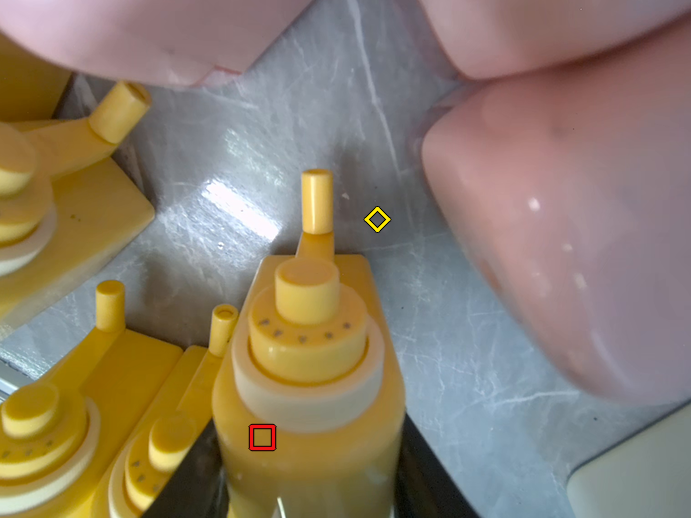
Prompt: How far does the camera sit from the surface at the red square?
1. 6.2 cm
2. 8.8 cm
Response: 1

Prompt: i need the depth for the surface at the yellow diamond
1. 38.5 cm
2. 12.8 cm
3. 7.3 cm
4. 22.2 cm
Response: 2

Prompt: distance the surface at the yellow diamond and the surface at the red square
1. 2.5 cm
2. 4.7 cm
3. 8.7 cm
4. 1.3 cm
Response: 3

